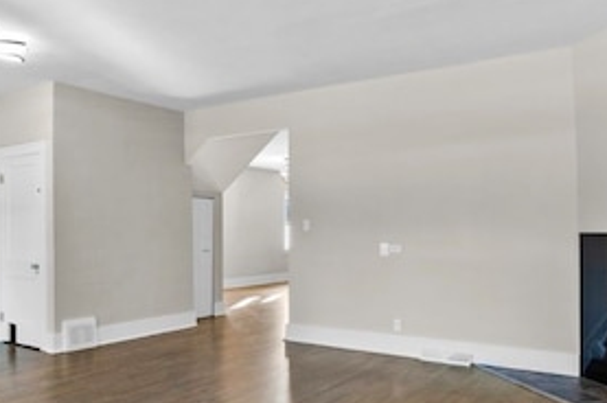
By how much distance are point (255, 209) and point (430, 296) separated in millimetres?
6766

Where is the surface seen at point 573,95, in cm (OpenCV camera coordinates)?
(228, -89, 494)

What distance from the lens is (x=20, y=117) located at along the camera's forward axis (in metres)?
5.94

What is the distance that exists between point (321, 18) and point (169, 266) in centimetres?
390

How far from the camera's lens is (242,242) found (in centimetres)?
1147

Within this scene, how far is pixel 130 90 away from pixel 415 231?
3.40 m

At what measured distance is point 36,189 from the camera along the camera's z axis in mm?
5703

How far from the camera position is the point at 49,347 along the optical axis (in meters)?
5.48

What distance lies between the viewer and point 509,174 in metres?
5.18

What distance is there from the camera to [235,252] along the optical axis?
1129 centimetres

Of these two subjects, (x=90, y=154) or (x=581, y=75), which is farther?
(x=90, y=154)

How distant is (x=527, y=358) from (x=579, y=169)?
5.57 ft

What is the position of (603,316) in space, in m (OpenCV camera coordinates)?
(2.40, 0.94, 4.60)

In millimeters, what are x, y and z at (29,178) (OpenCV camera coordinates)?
(-2965, -235, 5779)

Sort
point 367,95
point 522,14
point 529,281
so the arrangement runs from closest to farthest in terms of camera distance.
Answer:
1. point 522,14
2. point 529,281
3. point 367,95

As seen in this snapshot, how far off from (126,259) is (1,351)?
1.61 meters

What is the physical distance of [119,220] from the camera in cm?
628

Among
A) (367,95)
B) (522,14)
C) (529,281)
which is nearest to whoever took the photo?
(522,14)

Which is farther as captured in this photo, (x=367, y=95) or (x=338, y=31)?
(x=367, y=95)

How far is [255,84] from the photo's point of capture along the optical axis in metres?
5.94

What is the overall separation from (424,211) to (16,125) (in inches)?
177

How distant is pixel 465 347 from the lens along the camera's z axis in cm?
527
